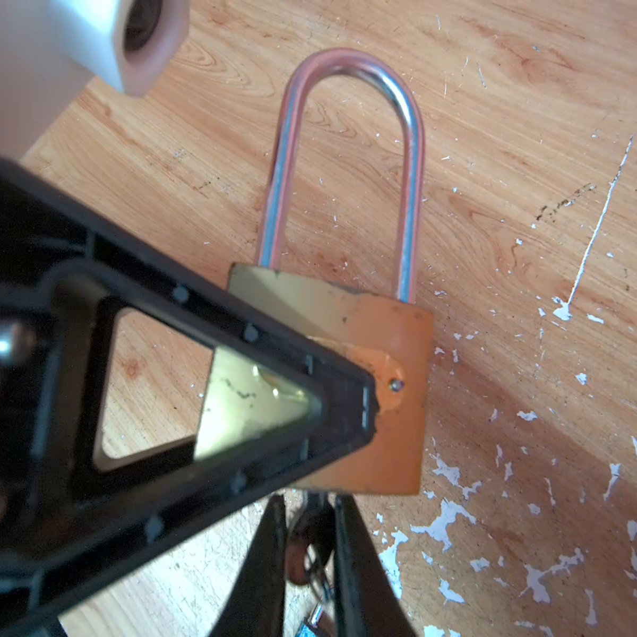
### Would a straight-line move of 2 in from the gripper's fingertips be enough to reach the padlock seen at (387, 386)? Return a boolean.
true

### Which way does the padlock seen at (387, 386) have to go in the picture to reach the small dark key seen at (300, 553)? Up or down?
down

